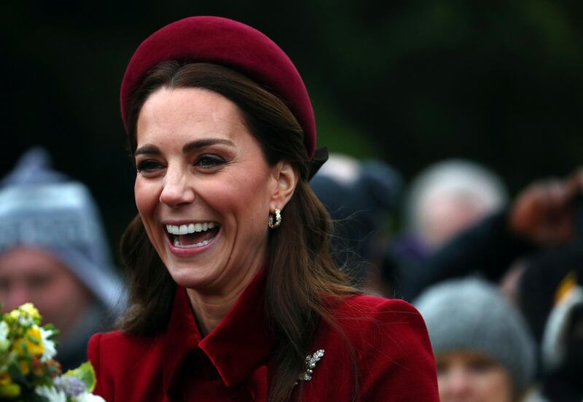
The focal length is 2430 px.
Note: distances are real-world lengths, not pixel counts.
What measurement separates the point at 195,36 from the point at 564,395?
3834 millimetres

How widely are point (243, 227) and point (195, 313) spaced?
1.63 ft

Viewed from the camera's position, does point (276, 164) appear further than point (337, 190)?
No

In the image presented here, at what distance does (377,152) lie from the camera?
2220cm

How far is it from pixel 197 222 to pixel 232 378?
427 mm

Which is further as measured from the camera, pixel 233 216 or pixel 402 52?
pixel 402 52

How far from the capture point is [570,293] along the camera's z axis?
10.3 m

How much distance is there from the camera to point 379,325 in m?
6.40

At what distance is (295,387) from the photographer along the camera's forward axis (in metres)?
6.39

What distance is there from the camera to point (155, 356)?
22.8 ft

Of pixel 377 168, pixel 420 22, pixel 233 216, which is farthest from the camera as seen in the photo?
pixel 420 22

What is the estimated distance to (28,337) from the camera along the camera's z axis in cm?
539

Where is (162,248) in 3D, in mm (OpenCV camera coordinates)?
(-353, 130, 6664)

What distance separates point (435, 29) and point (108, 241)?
389 centimetres

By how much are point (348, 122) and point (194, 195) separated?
15785 millimetres

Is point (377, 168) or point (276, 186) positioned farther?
point (377, 168)

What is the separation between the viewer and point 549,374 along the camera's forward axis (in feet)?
33.7

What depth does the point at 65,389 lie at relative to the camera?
5.52 meters

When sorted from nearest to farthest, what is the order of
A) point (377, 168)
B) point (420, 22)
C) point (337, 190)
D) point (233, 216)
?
point (233, 216)
point (337, 190)
point (377, 168)
point (420, 22)

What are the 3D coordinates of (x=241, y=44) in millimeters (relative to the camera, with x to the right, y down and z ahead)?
(-135, -424, 6570)

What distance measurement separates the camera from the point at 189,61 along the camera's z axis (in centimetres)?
661

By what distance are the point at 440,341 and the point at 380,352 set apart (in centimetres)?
400

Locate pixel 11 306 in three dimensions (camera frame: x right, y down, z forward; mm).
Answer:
(-1373, 518, 11906)
